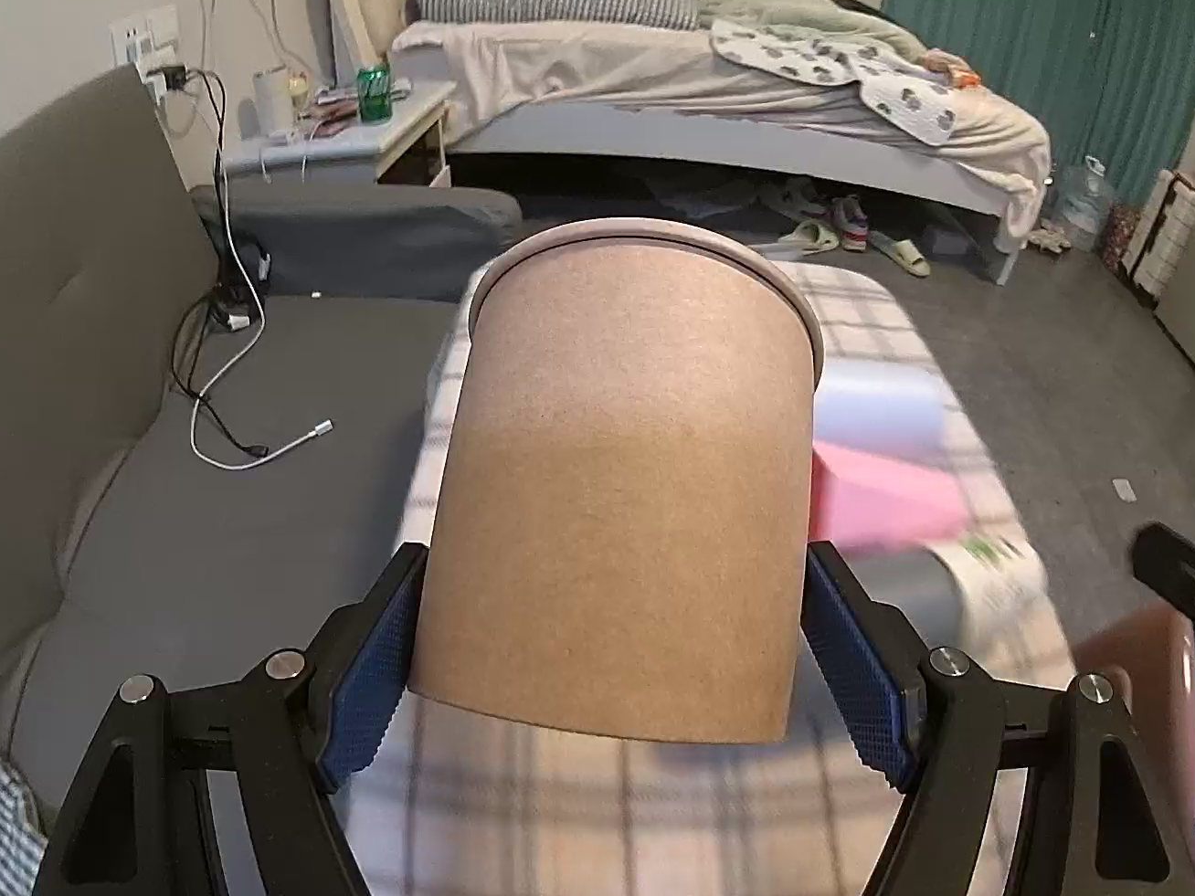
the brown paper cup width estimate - 7 cm.
